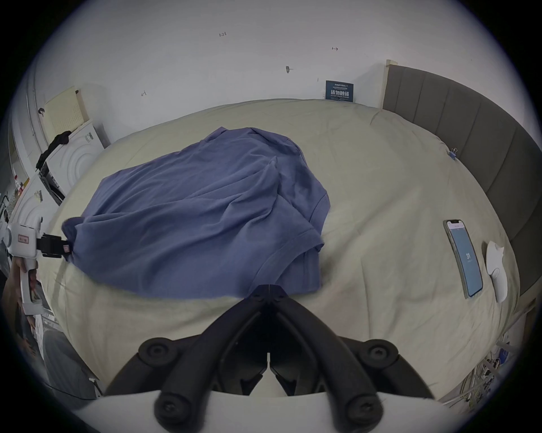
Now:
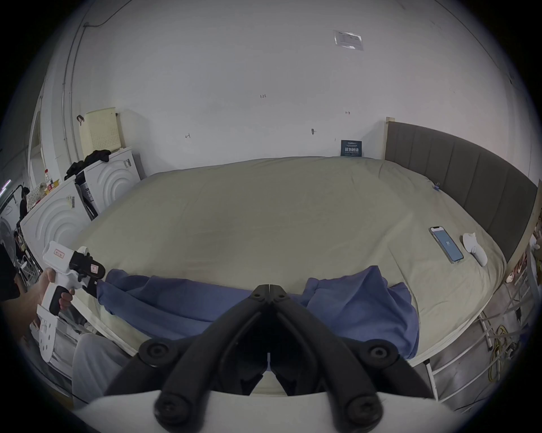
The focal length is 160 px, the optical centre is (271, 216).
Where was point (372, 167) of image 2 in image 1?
[364, 112]
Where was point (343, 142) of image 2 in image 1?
[329, 83]
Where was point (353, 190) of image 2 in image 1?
[324, 137]
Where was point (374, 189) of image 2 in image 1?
[359, 139]
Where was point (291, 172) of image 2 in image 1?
[243, 117]
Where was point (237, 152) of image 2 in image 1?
[197, 102]
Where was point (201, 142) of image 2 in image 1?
[157, 97]
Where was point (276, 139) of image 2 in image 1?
[241, 81]
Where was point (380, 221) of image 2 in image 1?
[360, 196]
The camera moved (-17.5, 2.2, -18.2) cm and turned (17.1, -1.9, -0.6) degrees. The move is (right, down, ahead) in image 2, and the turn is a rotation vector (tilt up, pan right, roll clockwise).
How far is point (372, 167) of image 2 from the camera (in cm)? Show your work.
Match in image 1: (364, 112)
Lens distortion: too large to triangulate
Depth by eye ≈ 77.1 cm
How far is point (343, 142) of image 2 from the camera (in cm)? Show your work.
Match in image 1: (329, 83)
Lens distortion: too large to triangulate
Depth by eye ≈ 103.8 cm
